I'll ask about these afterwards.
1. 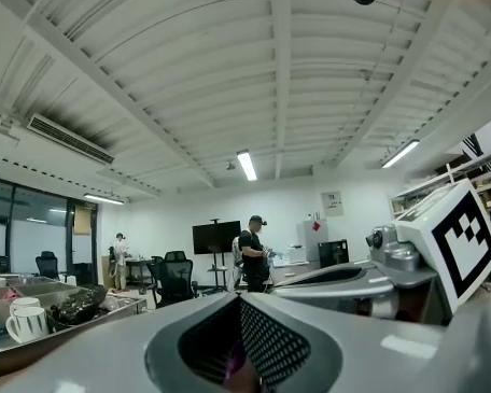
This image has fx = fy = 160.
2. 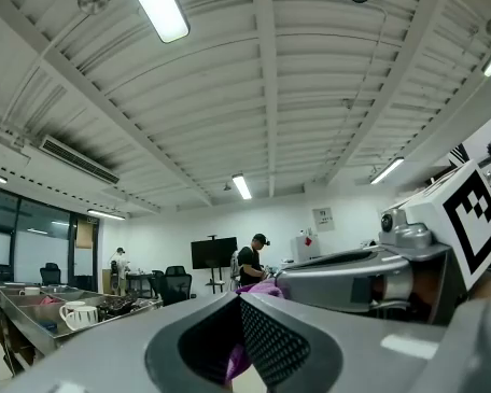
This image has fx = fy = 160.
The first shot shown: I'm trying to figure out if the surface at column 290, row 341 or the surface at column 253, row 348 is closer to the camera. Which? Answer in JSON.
{"result": "surface at column 290, row 341"}
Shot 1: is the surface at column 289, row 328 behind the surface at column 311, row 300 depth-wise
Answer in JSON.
{"result": false}
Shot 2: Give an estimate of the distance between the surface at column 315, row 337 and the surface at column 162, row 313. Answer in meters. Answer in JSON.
{"result_m": 0.077}
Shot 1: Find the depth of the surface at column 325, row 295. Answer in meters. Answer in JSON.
{"result_m": 0.120}
